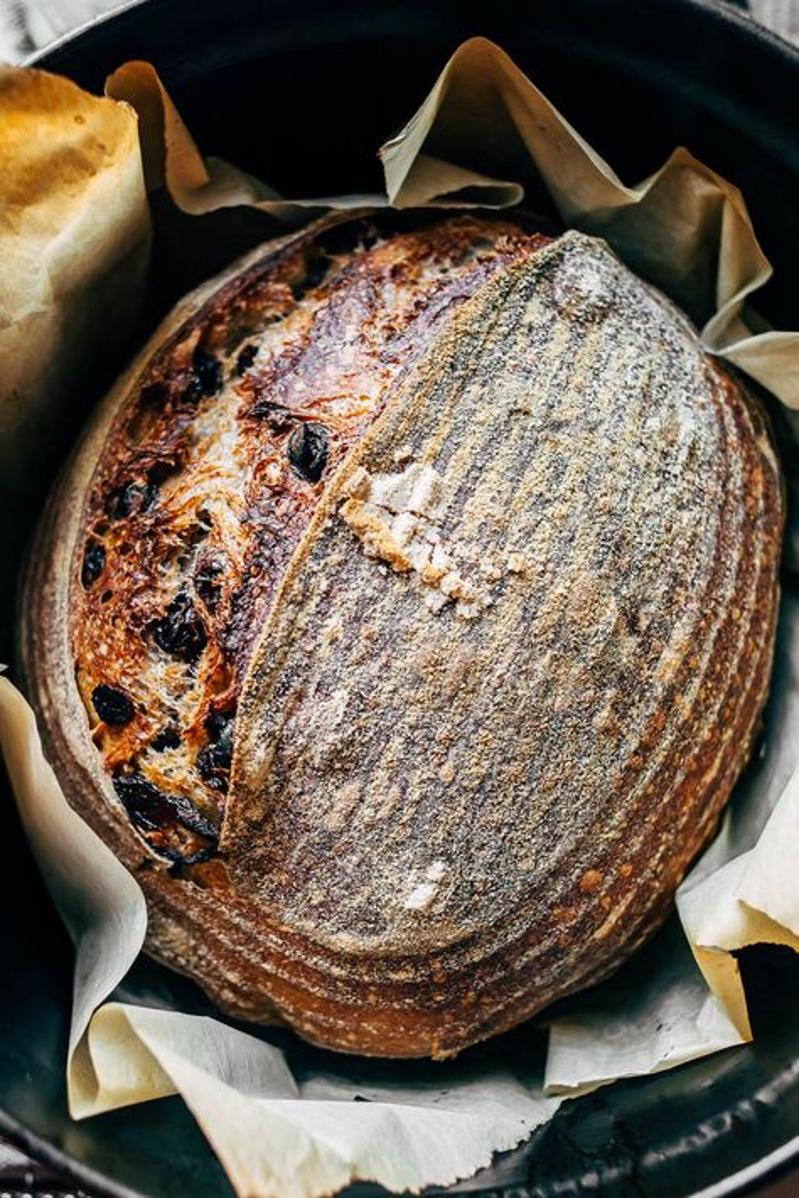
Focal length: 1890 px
| the round artisan loaf at (407, 624) distance from viewpoint | 48.0 centimeters. |
| the point at (252, 299) camera depth | 52.2 centimeters. |
| viewer distance to the point at (496, 19) | 51.2 centimeters. |
| the point at (184, 819) depth | 49.4 centimeters. |
